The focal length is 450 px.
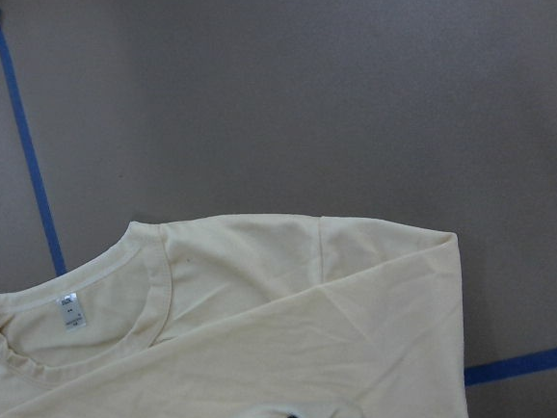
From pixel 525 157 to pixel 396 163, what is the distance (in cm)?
6.8

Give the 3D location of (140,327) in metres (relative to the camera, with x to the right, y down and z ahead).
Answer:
(-0.097, 0.083, 0.312)

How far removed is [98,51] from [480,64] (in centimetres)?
26.2

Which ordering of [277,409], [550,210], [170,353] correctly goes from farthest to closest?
1. [170,353]
2. [277,409]
3. [550,210]

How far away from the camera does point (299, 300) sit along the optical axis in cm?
27.2

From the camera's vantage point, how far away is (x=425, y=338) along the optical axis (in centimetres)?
25.1

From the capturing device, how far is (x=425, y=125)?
0.260m

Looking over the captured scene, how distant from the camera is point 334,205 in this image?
0.275 m

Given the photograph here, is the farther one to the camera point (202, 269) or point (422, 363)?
point (202, 269)

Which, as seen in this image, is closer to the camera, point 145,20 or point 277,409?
point 277,409

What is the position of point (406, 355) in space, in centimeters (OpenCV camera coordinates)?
(7.3, 8.4, 25.6)

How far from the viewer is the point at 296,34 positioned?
0.929 feet

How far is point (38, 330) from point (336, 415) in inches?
9.18

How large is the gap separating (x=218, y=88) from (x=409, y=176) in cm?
13.8

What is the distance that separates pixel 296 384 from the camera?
276 millimetres

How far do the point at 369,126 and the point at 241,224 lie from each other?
0.101 metres

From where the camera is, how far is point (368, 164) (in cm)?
26.9

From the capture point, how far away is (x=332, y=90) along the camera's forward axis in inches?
10.85

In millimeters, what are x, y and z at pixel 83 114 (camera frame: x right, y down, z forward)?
(-147, -72, 333)

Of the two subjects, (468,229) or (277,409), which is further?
(277,409)

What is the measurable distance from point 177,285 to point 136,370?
0.069m

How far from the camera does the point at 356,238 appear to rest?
263 millimetres

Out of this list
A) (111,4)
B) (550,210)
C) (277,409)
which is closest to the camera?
(550,210)
